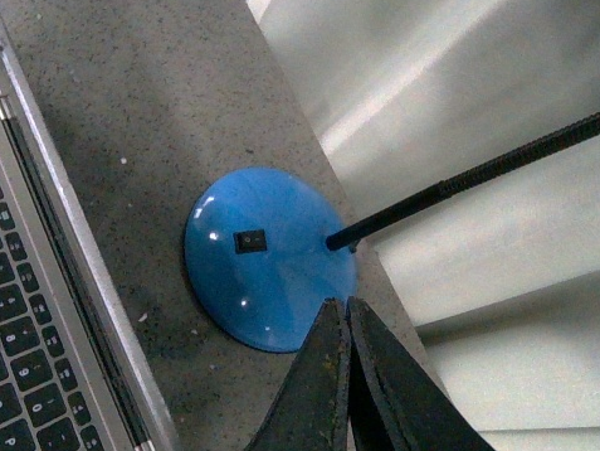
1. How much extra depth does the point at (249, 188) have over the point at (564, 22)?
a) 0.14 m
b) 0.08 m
b
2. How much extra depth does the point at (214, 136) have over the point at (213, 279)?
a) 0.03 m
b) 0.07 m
b
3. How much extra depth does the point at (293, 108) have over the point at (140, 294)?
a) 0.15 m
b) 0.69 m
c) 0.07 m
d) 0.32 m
a
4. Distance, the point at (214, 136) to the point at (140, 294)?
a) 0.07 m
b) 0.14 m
b
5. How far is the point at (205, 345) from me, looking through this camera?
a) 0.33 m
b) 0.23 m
a
